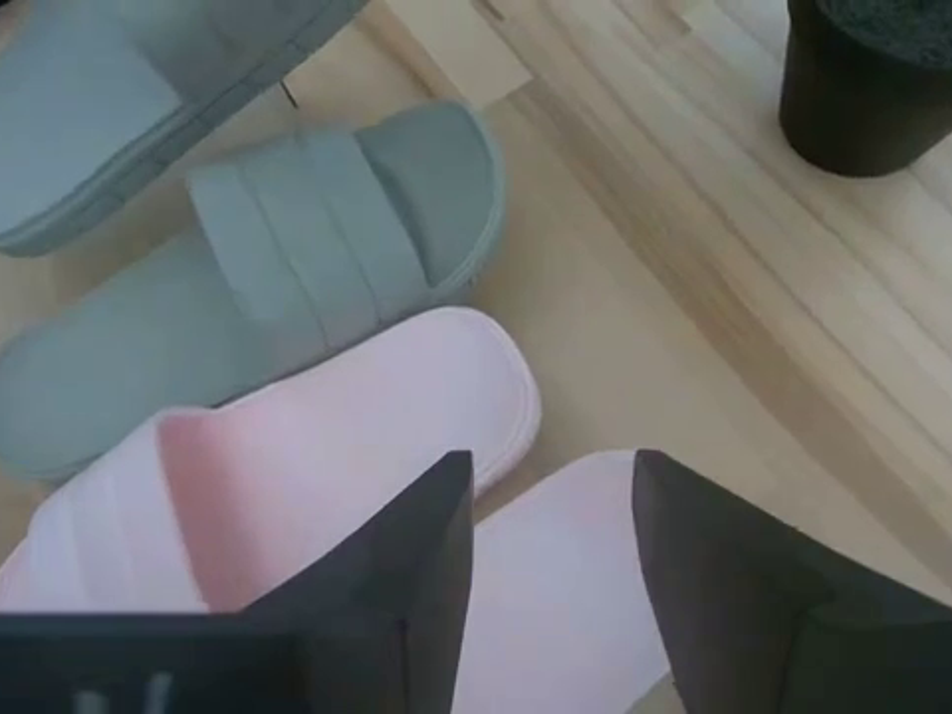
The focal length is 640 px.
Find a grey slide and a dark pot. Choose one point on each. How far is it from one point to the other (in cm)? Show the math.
Grey slide: at (344, 238), depth ≈ 26.4 cm
Dark pot: at (873, 108), depth ≈ 28.5 cm
Offset in the image plane ≈ 24.0 cm
Depth offset = 28.5 − 26.4 = 2.1 cm
Distance = √(offset in the image plane² + depth offset²) = √(24.0² + 2.1²) = 24.1 cm
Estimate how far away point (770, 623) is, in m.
0.064
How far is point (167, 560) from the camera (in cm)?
21.5
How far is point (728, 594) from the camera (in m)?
0.072
